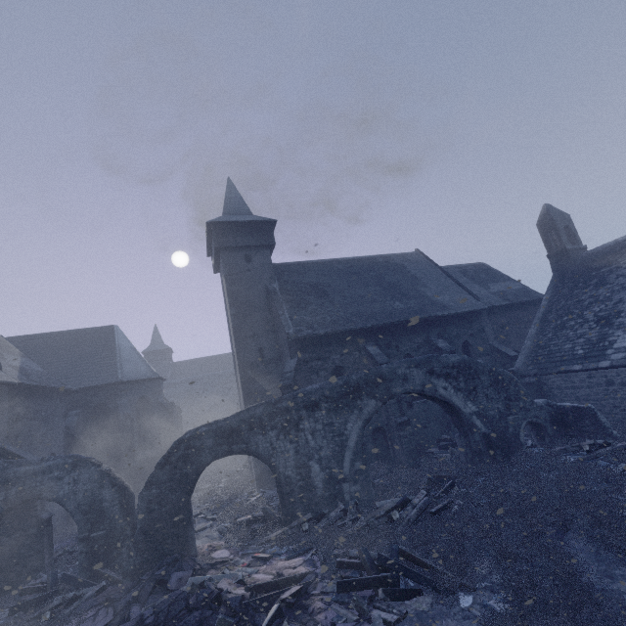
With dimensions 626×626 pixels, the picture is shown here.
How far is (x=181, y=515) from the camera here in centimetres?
981

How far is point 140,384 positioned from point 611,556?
23.6 meters

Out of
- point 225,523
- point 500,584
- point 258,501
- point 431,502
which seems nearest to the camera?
point 500,584

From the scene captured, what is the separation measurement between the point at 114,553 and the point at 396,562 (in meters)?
9.06

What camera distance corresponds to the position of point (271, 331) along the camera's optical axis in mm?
18531

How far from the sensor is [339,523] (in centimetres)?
977

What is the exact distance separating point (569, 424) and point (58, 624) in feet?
59.8

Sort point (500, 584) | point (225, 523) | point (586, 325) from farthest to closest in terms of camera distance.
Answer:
point (586, 325) → point (225, 523) → point (500, 584)

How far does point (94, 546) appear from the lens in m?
10.0

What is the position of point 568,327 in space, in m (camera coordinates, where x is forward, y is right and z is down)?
(16.86, 13.78, 0.76)

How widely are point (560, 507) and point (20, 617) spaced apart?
14.7 metres

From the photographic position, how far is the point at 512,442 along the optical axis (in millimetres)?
12812

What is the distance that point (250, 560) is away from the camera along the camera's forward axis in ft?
30.5

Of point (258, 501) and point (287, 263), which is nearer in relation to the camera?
point (258, 501)

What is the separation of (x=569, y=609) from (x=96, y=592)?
11296 millimetres

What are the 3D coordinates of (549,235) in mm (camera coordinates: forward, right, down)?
(20891, 15766, -5190)

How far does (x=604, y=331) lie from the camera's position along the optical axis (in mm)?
14859

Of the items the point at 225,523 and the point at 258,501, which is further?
the point at 258,501

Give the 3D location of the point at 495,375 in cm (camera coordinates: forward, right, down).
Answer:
(1345, 784, 267)

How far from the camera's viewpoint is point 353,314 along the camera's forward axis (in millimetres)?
18109

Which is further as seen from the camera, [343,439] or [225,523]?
[225,523]

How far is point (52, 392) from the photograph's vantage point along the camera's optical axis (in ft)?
54.1

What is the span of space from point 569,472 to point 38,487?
17019mm
